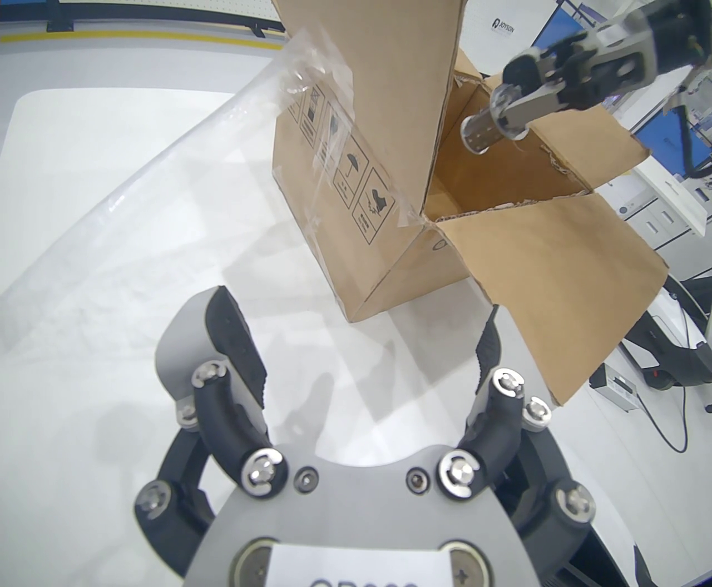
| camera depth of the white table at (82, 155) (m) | 0.27 |
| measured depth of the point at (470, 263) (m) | 0.15 |
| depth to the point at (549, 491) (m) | 0.06 |
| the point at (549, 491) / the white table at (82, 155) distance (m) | 0.47 |
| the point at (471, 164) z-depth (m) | 0.43 |
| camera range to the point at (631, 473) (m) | 1.03 |
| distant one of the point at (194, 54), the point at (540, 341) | point at (194, 54) |
